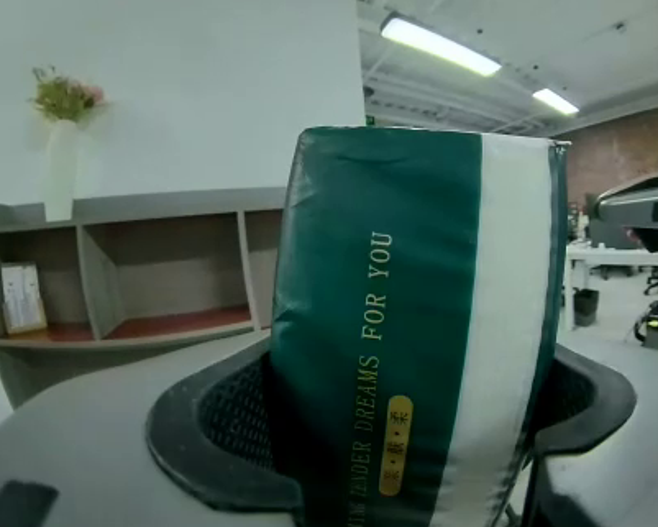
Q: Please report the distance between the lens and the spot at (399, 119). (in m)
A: I'd estimate 3.197 metres.
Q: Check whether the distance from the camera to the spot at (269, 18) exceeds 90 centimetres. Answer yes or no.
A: no
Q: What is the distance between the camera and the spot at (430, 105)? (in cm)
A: The camera is 294.4 centimetres from the spot at (430, 105).
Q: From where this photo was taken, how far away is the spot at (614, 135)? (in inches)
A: Maybe 79.4 inches.
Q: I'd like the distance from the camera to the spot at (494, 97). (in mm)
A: I'd say 2473 millimetres.
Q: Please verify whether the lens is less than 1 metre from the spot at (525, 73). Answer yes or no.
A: no
